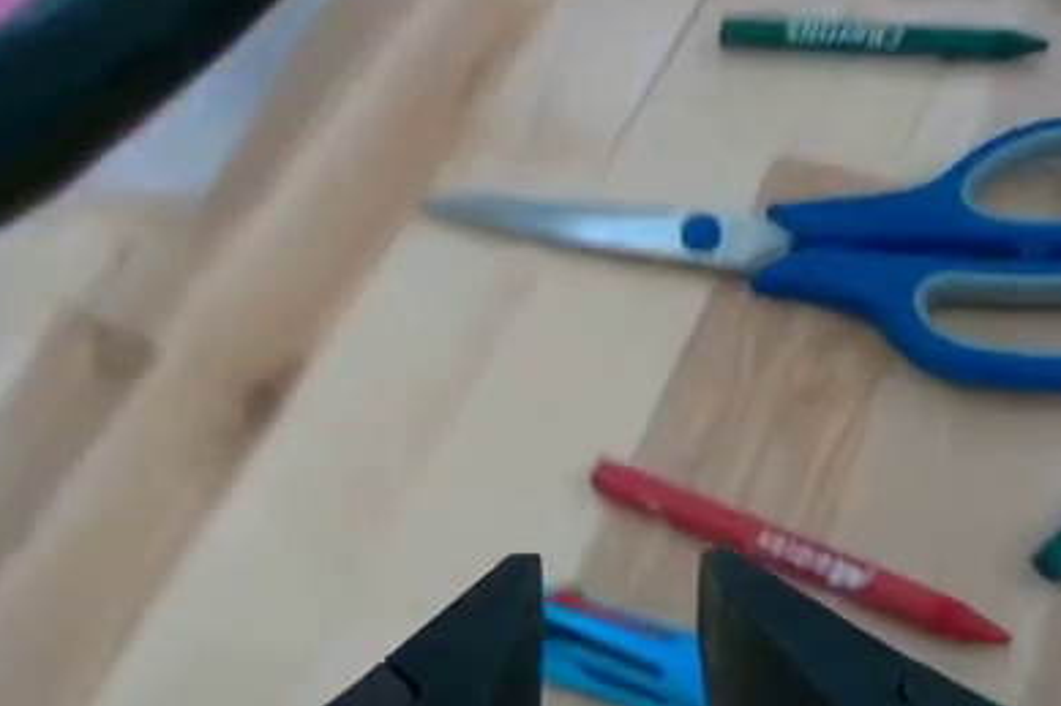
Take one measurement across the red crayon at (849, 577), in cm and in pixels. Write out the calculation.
Real size ≈ 8.9 cm
Edge pixels: (593, 473), (1007, 642)
Apparent size = √((1007 − 593)² + (642 − 473)²) = 447 px
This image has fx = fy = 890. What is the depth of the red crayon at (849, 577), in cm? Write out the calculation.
Distance from the camera = focal length × real size / apparent size = 890 × 8.9 / 447 = 17.7 cm
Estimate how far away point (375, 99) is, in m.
0.274
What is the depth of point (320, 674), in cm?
19.0
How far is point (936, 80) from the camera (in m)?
0.243
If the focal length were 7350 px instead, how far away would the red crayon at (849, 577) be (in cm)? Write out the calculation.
Distance from the camera = focal length × real size / apparent size = 7350 × 8.9 / 447 = 146.3 cm
